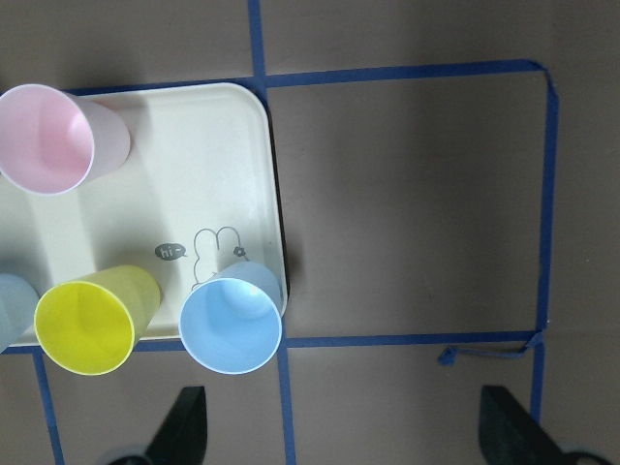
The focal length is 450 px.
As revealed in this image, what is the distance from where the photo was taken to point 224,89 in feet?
1.229

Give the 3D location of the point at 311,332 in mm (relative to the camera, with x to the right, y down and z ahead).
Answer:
(-1, 93, 425)

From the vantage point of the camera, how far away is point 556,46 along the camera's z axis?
0.361 metres

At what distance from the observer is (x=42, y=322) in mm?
338

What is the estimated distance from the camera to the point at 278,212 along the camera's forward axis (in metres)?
0.397

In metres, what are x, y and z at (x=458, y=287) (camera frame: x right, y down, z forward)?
(0.133, 0.048, 0.409)

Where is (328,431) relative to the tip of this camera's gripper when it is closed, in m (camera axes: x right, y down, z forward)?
(0.004, 0.138, 0.286)

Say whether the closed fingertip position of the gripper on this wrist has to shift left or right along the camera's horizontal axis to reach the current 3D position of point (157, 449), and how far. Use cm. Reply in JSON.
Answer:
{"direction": "left", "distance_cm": 5.0}

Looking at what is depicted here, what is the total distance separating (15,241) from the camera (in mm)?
412

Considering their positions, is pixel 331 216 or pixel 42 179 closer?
pixel 42 179

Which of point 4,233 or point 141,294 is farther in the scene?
point 4,233

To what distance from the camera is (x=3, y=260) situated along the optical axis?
41.7 centimetres

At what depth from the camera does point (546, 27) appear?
359mm

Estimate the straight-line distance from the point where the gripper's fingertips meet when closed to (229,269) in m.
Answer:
0.234

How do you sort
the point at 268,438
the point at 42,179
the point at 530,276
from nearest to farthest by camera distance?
the point at 42,179 < the point at 530,276 < the point at 268,438

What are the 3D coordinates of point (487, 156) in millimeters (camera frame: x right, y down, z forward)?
(149, -66, 382)

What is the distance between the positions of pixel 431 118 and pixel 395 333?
197 millimetres

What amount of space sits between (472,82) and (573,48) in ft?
0.275

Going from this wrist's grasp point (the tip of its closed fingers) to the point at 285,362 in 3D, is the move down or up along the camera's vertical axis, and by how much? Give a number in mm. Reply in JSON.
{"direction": "down", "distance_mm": 66}

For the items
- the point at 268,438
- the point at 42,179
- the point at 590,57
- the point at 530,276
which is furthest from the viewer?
the point at 268,438

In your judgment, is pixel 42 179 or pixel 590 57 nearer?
pixel 42 179

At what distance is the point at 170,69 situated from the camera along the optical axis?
37.7cm

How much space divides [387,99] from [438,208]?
0.104 meters

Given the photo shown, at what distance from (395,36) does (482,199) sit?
0.509 feet

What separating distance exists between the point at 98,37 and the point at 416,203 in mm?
303

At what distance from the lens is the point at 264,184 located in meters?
0.393

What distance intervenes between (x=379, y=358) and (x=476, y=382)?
0.313 feet
